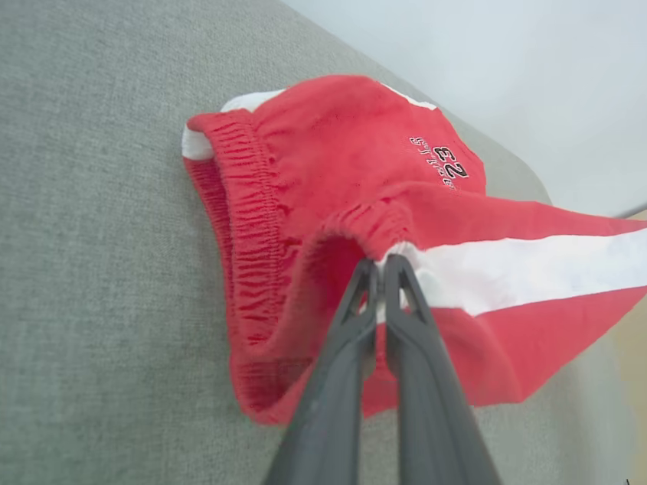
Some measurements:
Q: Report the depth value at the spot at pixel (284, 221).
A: Estimated at 0.179 m.
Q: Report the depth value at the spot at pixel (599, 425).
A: Estimated at 0.368 m.
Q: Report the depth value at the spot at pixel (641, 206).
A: Estimated at 1.104 m.
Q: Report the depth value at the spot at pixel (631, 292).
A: Estimated at 0.217 m.
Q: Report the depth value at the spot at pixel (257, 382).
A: Estimated at 0.153 m.
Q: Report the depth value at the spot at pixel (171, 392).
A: Estimated at 0.147 m.
